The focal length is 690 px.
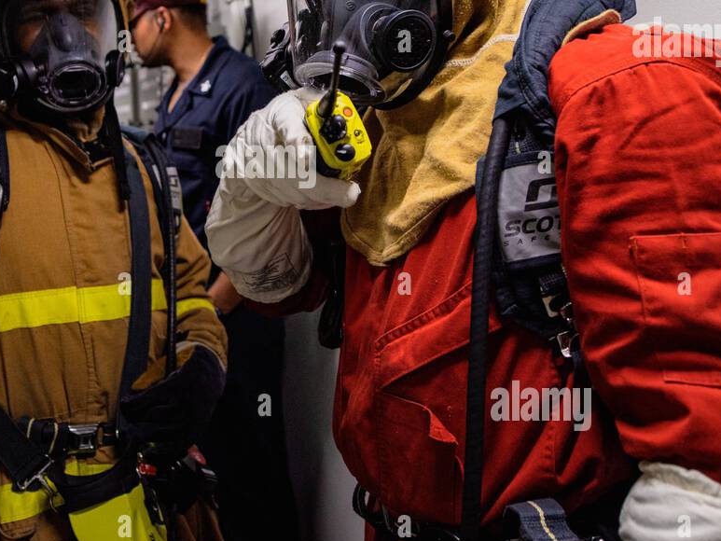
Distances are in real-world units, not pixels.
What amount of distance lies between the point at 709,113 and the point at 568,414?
1.56 feet

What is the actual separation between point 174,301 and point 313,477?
1.57 m

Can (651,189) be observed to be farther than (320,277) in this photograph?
No

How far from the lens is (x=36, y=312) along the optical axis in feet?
5.18

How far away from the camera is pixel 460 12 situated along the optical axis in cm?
129

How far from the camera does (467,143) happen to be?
3.91 feet

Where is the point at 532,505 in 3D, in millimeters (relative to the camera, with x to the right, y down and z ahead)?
(250, 346, 1117)

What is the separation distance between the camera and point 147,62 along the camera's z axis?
11.6 feet

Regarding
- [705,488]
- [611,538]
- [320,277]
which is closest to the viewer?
[705,488]

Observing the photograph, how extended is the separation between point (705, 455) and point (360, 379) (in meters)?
0.57

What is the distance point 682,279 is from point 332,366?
77.8 inches

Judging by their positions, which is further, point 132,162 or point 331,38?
point 132,162

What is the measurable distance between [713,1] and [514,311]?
0.80 metres

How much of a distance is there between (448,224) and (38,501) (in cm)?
116

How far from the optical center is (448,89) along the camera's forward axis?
1.26m

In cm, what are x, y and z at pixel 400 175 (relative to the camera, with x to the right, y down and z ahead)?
(7, -18, 132)

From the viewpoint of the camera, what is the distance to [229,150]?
1.32 meters

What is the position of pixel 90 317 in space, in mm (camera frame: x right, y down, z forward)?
(-660, 117, 1644)

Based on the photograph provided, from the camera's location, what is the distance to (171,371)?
1819mm

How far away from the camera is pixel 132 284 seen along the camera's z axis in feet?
5.59

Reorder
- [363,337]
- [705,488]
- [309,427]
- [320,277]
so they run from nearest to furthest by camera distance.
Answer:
1. [705,488]
2. [363,337]
3. [320,277]
4. [309,427]

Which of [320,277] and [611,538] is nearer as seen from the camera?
[611,538]

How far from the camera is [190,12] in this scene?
135 inches
